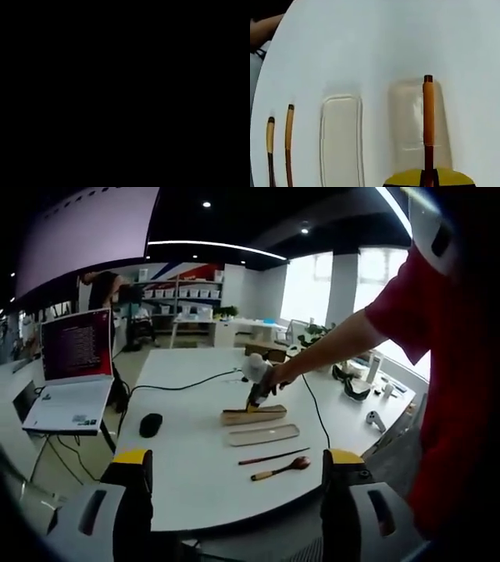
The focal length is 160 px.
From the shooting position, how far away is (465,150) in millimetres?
131

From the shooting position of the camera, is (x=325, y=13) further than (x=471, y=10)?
Yes

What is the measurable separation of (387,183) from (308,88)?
0.180 meters

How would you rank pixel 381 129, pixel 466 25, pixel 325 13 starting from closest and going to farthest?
pixel 381 129
pixel 466 25
pixel 325 13

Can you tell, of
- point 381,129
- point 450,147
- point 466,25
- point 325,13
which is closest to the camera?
point 450,147

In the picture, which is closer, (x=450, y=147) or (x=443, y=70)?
(x=450, y=147)

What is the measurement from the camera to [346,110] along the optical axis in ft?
0.607

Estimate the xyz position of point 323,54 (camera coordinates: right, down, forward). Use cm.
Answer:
(-8.4, -6.0, 23.5)

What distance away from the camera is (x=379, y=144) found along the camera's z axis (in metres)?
0.160

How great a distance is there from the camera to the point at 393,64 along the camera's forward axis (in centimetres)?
19.0

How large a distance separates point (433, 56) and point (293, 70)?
0.222 meters

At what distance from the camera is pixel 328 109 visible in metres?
0.193

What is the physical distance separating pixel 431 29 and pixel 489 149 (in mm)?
170

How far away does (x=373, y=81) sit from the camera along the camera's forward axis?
0.189 metres

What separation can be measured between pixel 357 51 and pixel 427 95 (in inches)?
4.99

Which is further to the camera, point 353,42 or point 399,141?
point 353,42

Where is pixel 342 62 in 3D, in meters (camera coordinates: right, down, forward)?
(-0.046, -0.042, 0.216)

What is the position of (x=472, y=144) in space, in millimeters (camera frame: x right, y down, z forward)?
(94, 53, 130)

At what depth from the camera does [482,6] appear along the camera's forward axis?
0.192 meters

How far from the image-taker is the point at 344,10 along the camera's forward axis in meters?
0.268

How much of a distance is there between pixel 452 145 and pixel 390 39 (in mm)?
154

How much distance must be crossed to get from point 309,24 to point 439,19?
24.9 cm

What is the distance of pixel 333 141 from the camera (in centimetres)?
17.6
